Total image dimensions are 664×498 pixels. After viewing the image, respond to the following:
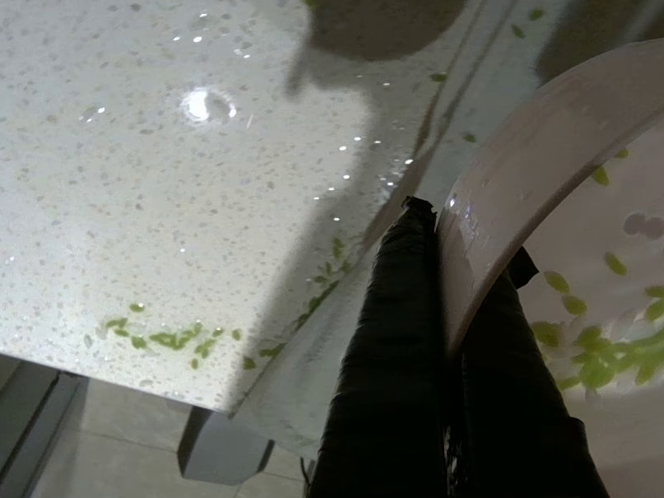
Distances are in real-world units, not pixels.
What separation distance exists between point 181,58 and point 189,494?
1569 mm

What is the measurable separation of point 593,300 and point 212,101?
217 mm

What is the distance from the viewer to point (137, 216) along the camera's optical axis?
0.316 metres

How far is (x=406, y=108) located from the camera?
30.7 centimetres

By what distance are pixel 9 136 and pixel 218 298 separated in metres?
0.137

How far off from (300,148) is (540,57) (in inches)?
5.72

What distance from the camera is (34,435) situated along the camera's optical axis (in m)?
1.168

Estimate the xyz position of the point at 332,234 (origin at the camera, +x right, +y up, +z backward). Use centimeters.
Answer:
(0.1, 1.0, -33.2)

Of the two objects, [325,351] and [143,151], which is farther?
[325,351]

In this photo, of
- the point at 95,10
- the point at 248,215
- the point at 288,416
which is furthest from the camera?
the point at 288,416

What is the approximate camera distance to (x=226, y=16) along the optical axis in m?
0.280

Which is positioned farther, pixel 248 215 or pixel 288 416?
pixel 288 416

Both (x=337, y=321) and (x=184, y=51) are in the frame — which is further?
(x=337, y=321)

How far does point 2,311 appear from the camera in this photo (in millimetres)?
336

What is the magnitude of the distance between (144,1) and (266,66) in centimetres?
6.3

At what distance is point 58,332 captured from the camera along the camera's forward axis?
1.139 feet

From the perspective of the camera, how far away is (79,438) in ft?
4.806

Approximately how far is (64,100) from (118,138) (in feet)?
0.095

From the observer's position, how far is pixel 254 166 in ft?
1.020

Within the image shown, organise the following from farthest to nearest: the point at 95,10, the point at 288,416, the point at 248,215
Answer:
the point at 288,416 > the point at 248,215 > the point at 95,10

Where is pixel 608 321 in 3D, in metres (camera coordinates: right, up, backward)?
(0.088, -0.023, -0.163)

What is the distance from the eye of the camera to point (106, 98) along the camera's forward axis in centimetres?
28.8

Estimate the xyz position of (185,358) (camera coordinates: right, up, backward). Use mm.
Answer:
(-94, -71, -362)
